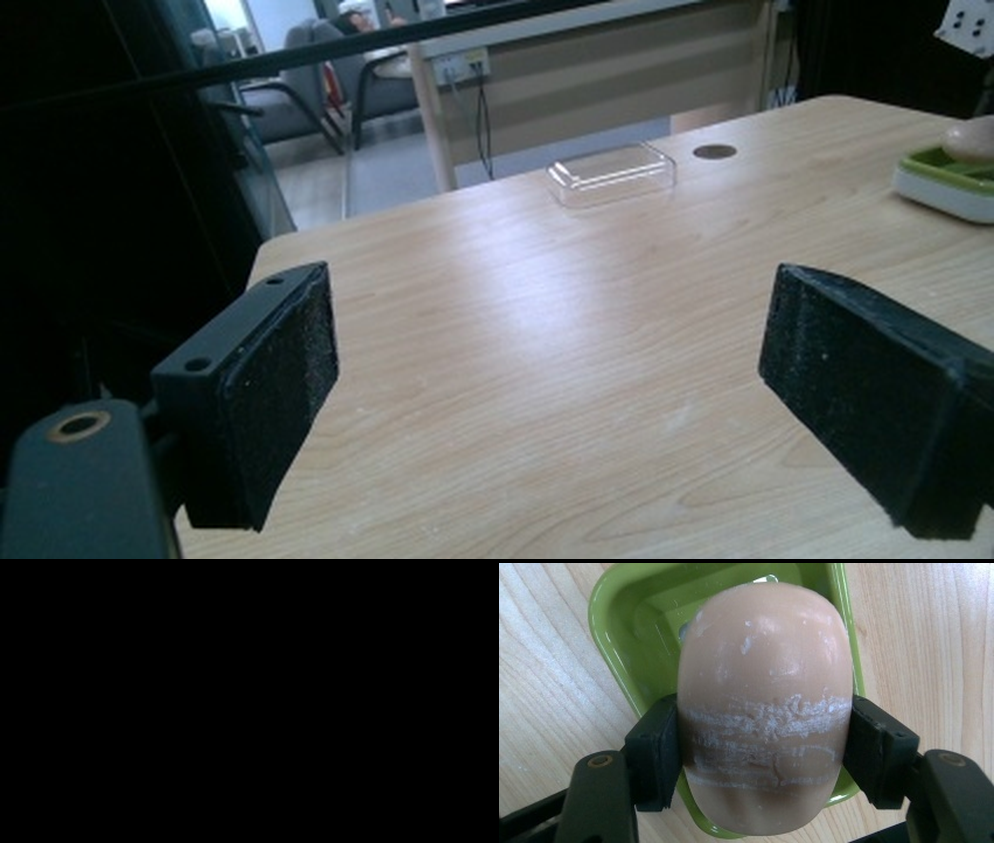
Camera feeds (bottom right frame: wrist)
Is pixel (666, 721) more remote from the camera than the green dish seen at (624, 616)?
no
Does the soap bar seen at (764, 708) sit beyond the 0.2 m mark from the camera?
no
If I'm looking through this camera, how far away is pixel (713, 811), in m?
0.09 m
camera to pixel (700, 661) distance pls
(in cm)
7 cm
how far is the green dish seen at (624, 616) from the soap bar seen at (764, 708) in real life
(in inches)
3 in
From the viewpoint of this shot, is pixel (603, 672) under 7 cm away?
no
